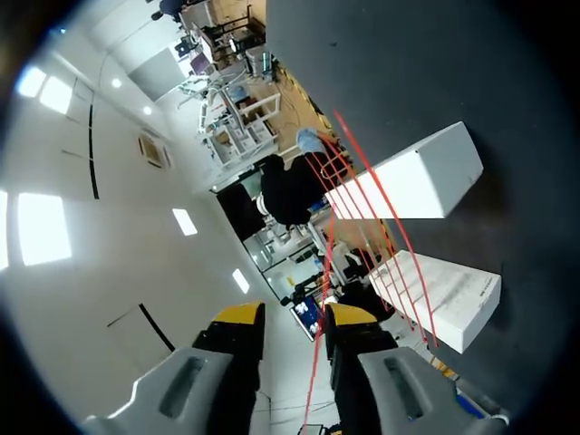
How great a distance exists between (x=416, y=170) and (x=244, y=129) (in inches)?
125.77

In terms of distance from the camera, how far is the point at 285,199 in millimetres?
1433

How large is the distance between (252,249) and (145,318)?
4695mm

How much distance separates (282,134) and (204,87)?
2028mm

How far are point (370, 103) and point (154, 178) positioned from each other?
147.18 inches

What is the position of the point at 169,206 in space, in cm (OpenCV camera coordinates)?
(-230.5, -28.8, 293.7)

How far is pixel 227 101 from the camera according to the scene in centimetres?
235.4

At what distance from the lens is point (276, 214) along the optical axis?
1.47 metres

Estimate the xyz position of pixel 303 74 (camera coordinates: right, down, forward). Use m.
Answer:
(0.019, -0.350, 0.356)

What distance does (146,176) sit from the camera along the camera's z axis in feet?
8.17

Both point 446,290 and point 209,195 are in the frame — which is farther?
point 209,195

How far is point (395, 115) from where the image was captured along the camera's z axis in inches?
8.67

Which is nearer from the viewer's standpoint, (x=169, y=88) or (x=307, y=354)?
(x=307, y=354)

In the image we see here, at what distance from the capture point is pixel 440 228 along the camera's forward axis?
25.2 cm

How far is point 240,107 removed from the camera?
383.2 centimetres

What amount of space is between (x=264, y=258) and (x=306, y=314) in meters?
3.90

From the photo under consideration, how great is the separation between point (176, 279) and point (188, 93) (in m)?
2.81

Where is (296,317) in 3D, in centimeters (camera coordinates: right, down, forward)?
(2.1, 124.2, 226.2)

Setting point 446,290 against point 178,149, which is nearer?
point 446,290

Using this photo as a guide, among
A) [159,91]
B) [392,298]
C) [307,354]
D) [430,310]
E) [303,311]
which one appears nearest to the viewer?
[430,310]

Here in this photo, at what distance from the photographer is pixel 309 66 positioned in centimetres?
31.2

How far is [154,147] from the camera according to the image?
3107 millimetres

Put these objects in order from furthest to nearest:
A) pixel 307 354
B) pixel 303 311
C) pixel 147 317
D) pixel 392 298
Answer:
pixel 307 354 > pixel 303 311 > pixel 147 317 > pixel 392 298
